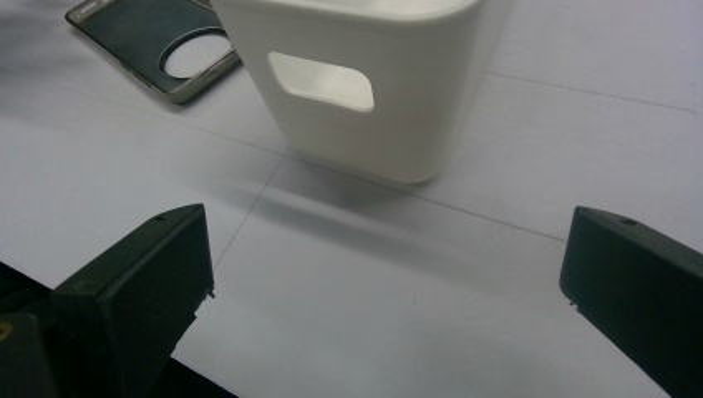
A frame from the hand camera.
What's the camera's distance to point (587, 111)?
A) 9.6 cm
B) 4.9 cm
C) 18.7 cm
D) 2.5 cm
C
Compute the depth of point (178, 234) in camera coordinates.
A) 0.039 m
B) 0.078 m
B
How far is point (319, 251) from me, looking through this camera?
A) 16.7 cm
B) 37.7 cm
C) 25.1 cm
A
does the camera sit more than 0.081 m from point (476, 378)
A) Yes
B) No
A
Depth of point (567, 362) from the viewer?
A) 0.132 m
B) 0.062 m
A
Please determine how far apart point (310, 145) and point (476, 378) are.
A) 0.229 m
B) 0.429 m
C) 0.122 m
C
